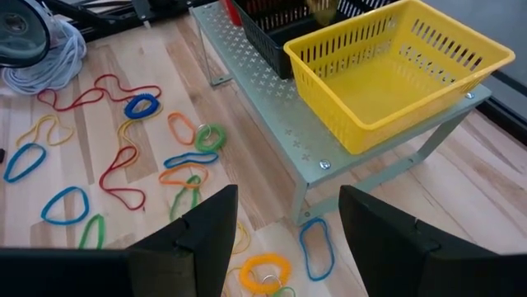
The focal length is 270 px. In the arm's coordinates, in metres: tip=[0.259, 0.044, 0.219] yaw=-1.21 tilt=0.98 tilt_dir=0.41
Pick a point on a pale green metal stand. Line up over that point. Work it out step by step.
Pale green metal stand: pixel (321, 160)
Spot straight below the gripper: (288, 288)
Offset right in the image: about 0.031 m
Offset up in the image: about 0.080 m
Image right, in the arm's axes = (cos(yaw), sin(yaw)) = (cos(-1.21), sin(-1.21)) = (0.353, -0.936)
Image up, in the arm's axes = (-sin(yaw), cos(yaw)) = (0.936, 0.353)
Move = offset right * image right + offset up * image up = 0.031 * (0.353, -0.936) + 0.080 * (0.936, 0.353) = (0.086, -0.001) m
Target = tip + move = (0.259, 0.044) + (0.086, -0.001) = (0.345, 0.043) m
Distance to move = sqrt(0.086^2 + (-0.001)^2) = 0.086 m
Lined up before moving (within 0.02 m)? 0.086 >= 0.02, so no
